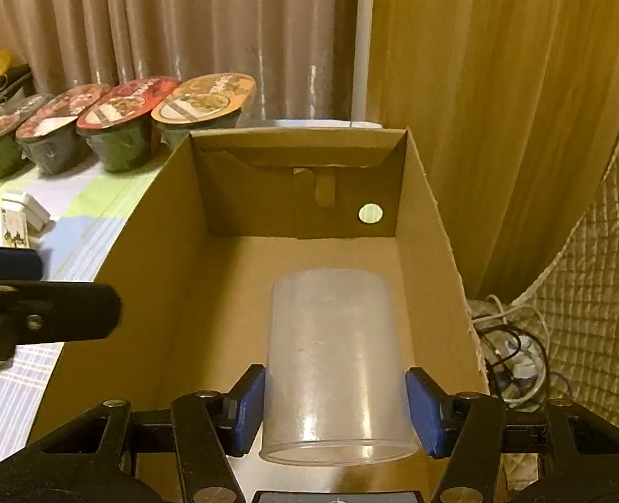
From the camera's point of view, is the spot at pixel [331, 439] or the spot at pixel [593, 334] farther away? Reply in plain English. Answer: My answer is the spot at pixel [593, 334].
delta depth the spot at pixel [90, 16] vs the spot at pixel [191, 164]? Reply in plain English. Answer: 83.4 centimeters behind.
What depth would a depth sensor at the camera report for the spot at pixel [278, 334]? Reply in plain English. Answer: Around 13.9 centimeters.
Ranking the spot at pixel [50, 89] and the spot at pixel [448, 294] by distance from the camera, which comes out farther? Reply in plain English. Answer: It's the spot at pixel [50, 89].
